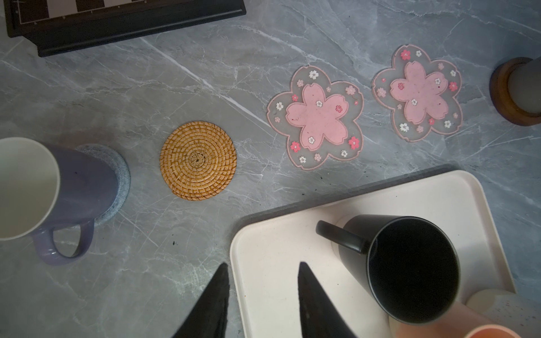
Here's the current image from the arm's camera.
Q1. Tool tip moves 30 centimeters along its heading. Still short of the wooden coaster @ x=198, y=156 afterwards?
A1. no

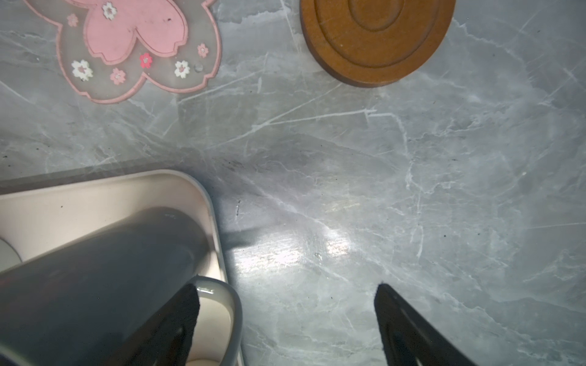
Q2. Tool tip moves 30 centimeters along its heading. Still short of the wooden coaster @ x=371, y=41 afterwards?
A2. no

